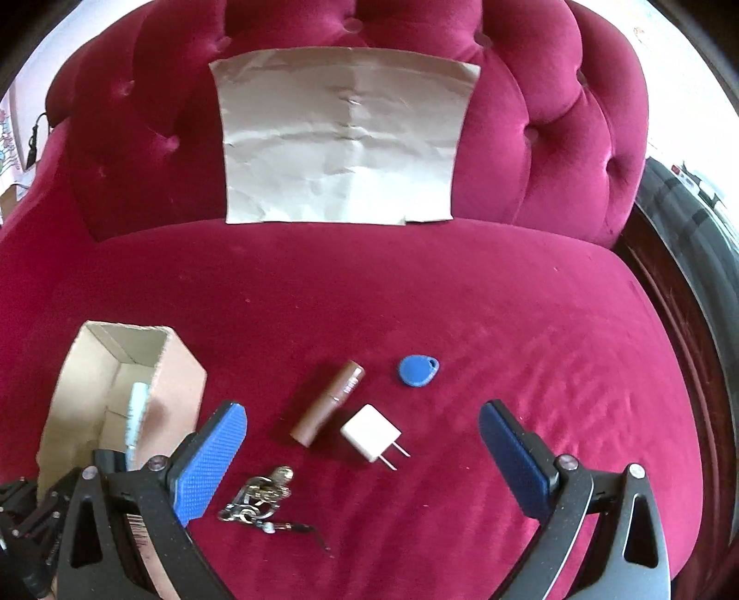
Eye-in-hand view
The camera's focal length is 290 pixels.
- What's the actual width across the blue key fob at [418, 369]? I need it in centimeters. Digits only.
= 3.3
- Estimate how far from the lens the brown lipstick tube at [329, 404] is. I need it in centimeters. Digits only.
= 19.7
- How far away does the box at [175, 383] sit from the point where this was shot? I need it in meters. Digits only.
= 0.162
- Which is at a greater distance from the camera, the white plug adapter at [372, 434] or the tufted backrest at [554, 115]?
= tufted backrest
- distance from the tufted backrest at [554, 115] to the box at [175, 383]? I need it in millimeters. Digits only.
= 537
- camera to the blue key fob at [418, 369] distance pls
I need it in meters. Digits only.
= 0.224
